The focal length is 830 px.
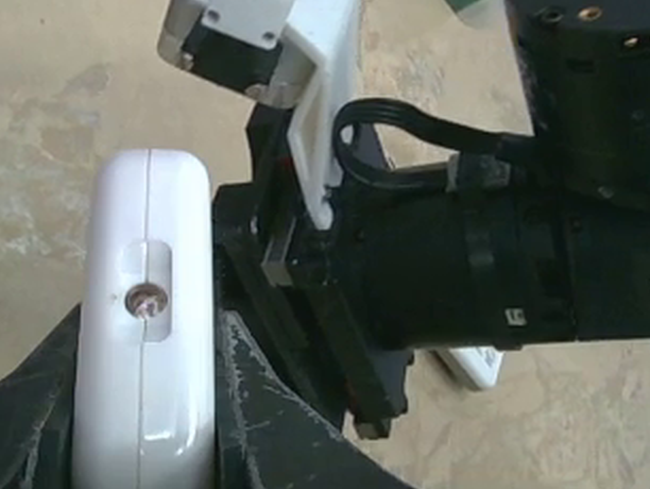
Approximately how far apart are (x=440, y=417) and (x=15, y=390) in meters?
0.424

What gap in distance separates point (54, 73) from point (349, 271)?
201mm

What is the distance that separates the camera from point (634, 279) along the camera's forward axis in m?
0.222

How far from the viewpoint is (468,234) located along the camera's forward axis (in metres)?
0.232

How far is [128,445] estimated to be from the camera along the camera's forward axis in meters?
0.093

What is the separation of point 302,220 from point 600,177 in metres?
0.076

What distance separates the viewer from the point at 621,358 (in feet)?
2.354

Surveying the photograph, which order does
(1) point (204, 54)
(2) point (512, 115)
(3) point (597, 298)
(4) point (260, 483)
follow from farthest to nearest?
(2) point (512, 115) → (3) point (597, 298) → (1) point (204, 54) → (4) point (260, 483)

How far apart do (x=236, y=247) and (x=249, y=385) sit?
5.13 inches

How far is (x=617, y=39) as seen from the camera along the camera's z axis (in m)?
0.166

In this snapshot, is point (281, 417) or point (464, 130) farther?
point (464, 130)

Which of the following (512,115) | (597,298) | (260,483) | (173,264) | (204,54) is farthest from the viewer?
(512,115)

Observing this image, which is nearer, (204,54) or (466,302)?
(204,54)

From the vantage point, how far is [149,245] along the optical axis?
105 mm

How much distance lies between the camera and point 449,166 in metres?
0.247

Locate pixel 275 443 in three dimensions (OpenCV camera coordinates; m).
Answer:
(-0.005, 0.021, 0.088)

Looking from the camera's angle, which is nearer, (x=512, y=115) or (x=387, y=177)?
(x=387, y=177)

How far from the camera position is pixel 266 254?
227 mm

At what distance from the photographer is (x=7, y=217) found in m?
0.323

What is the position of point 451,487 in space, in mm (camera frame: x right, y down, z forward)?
(69, 135, 486)

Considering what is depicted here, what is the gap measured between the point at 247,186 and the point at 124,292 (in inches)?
5.41

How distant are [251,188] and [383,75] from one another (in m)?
0.374

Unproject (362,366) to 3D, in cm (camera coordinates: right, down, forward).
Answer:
(1.0, 3.6, 25.1)
